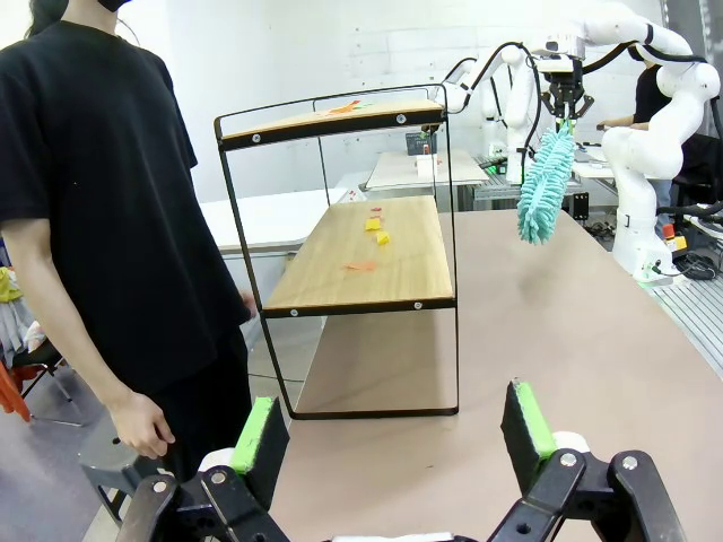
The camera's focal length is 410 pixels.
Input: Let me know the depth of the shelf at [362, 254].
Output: 0.518m
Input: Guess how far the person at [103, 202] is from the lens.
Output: 0.447m
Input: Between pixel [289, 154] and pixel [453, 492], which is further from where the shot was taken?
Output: Pixel [289, 154]
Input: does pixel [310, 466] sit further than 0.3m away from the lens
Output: Yep
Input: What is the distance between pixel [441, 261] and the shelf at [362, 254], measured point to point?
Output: 0.106m
